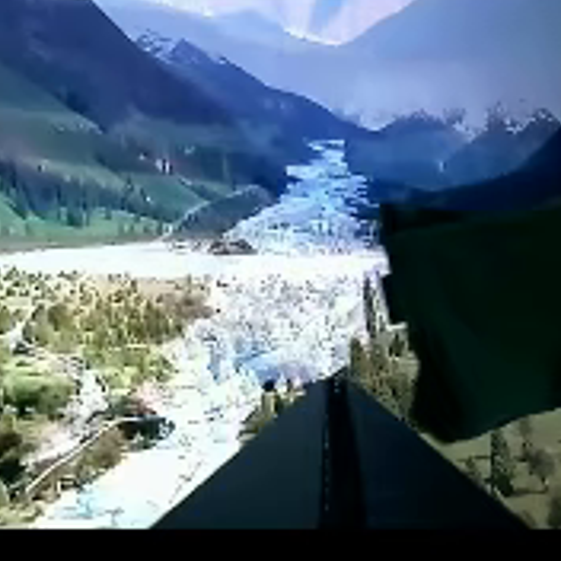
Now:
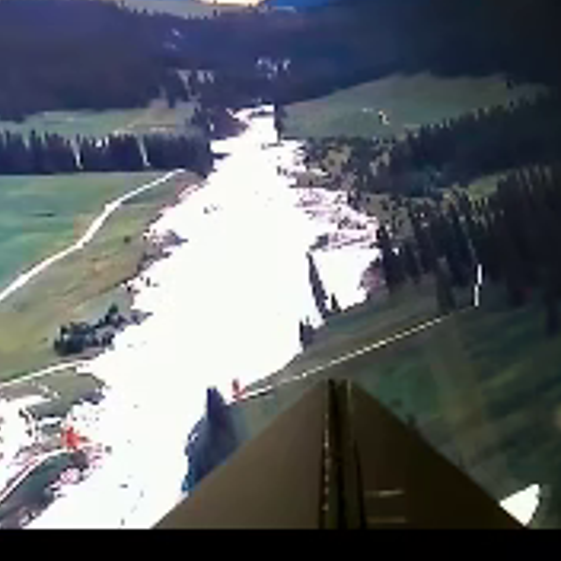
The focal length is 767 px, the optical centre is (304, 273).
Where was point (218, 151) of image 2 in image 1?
[296, 172]
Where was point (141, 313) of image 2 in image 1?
[208, 313]
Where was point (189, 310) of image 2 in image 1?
[252, 317]
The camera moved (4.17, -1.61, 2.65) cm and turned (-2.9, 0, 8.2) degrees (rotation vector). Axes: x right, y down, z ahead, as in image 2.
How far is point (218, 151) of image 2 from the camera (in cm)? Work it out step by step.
In image 1: (296, 172)
Lens distortion: small
Without the rotation = (296, 172) rotated by (2.9, 0, -8.2) degrees = (279, 135)
Shift in x = 279 − 218 = 61 px
Pixels from centre = 279 − 304 = -25 px
Depth = (focal length × move right − pixels from centre × move ahead) / shift = (767 × 4.17 − (-25) × 2.65) / 61 = (3198.39 − (-66.25)) / 61 = 3264.64 / 61 = 53.5 cm
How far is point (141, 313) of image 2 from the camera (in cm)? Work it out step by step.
In image 1: (208, 313)
Lens distortion: small
Without the rotation = (208, 313) rotated by (2.9, 0, -8.2) degrees = (212, 288)
Shift in x = 212 − 141 = 71 px
Pixels from centre = 212 − 304 = -92 px
Depth = (focal length × move right − pixels from centre × move ahead) / shift = (767 × 4.17 − (-92) × 2.65) / 71 = (3198.39 − (-243.8)) / 71 = 3442.19 / 71 = 48.5 cm
